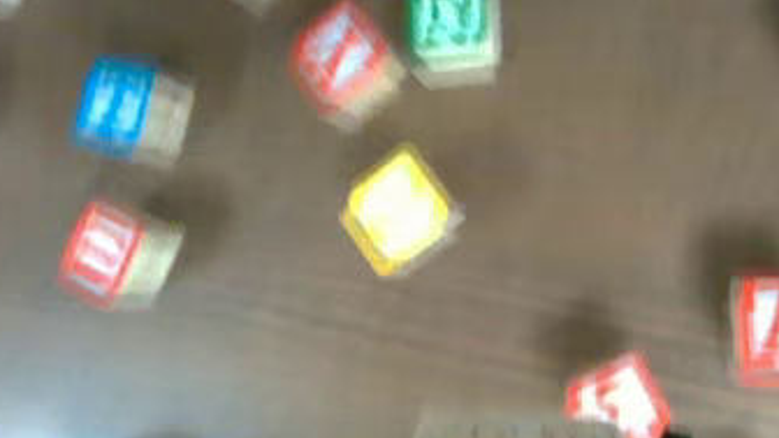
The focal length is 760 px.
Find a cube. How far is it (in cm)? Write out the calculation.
Location: (450, 1)
Endpoints: (408, 29), (500, 23)
Size in pixels = √((500 - 408)² + (29 - 23)²) = 92 px
True size ≈ 3.6 cm
Depth = focal length · true size / size in pixels = 760 · 3.6 / 92 = 29.7 cm
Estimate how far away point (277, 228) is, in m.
0.333
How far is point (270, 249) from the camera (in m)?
0.333
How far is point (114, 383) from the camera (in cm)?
34.6
